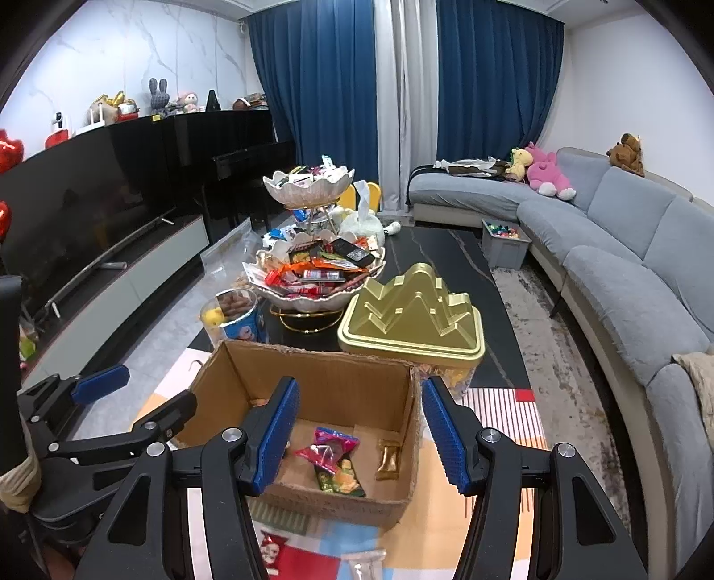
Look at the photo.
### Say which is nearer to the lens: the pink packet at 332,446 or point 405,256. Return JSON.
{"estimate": "pink packet at 332,446"}

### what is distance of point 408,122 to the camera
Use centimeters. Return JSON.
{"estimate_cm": 198.7}

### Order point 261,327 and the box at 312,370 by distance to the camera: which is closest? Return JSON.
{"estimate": "box at 312,370"}

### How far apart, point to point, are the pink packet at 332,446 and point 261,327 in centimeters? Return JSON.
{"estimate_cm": 20.9}

